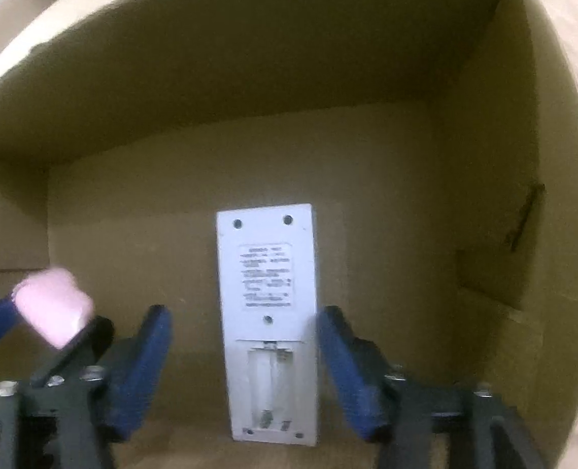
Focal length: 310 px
measured depth of point (203, 202): 16.5 centimeters
closer one (the box at (249, 60), the white remote at (267, 288)): the box
3D distance between point (96, 20) and point (92, 151): 13.4 centimeters
distance from camera to point (245, 268): 13.8 centimeters
farther target (point (206, 379), point (492, 131)): point (206, 379)
distance camera to point (409, 82): 12.3 centimeters
